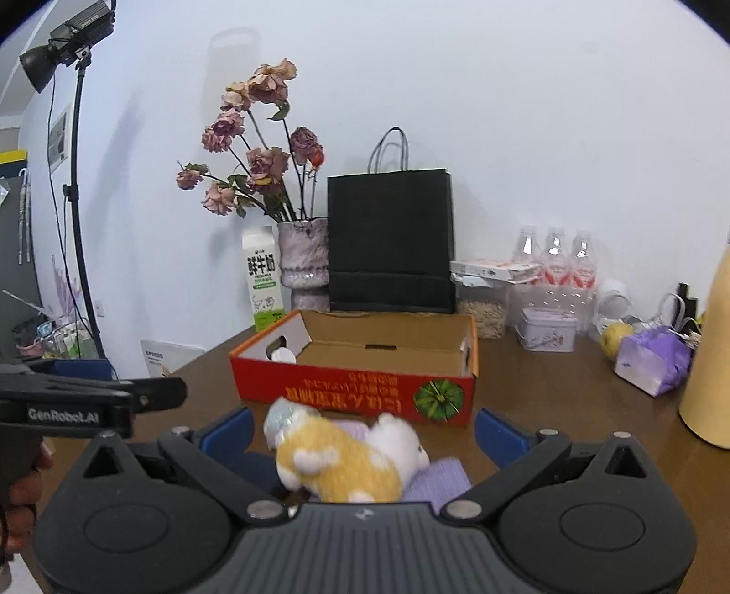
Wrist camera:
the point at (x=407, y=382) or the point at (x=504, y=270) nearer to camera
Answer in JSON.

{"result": "point at (x=407, y=382)"}

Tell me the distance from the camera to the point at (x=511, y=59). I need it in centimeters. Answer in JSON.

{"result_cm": 50.1}

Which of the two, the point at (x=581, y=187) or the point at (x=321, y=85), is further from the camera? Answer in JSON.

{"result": "point at (x=321, y=85)"}

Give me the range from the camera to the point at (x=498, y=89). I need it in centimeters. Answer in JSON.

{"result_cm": 54.1}

